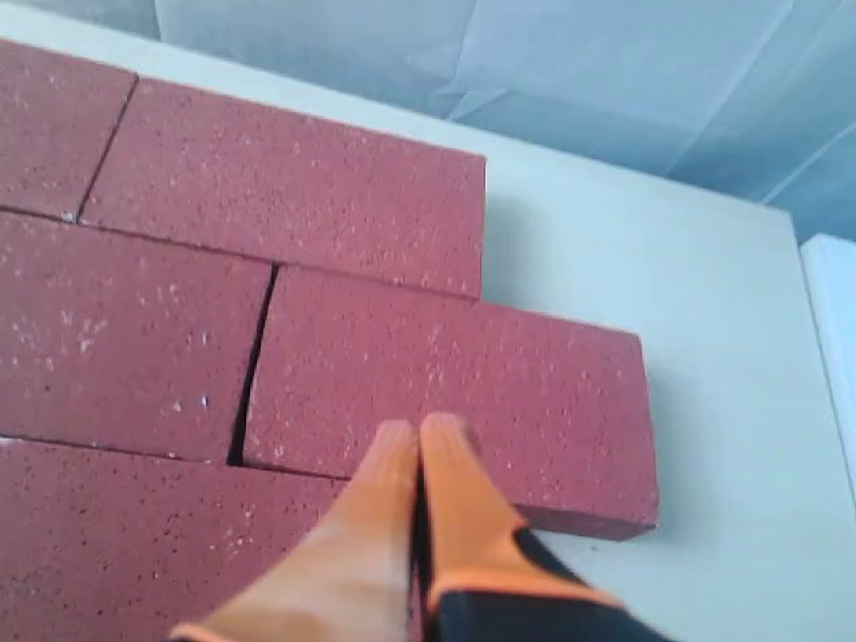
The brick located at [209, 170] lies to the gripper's left.
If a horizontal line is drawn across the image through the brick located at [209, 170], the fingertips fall below it.
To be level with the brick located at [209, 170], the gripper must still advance 0.31 m.
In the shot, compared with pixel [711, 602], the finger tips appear higher.
